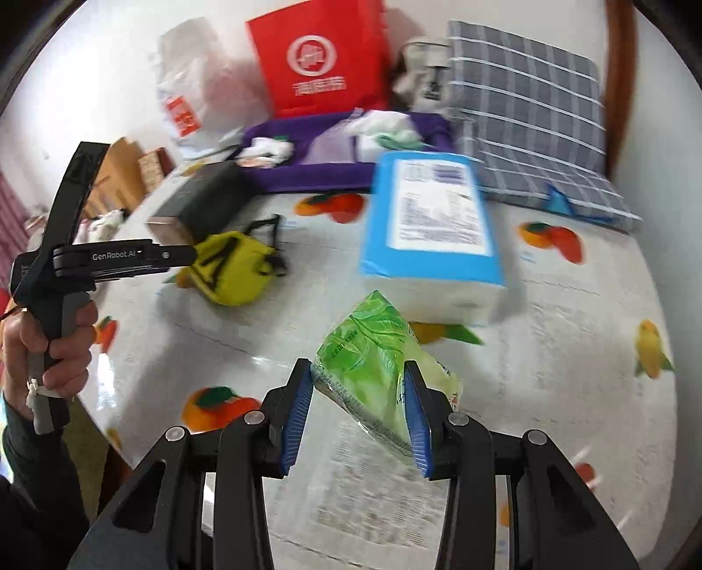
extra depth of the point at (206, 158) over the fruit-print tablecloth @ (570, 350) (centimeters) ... 31
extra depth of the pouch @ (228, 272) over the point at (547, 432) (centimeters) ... 8
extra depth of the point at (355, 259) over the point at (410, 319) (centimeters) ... 5
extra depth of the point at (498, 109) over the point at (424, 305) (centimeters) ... 10
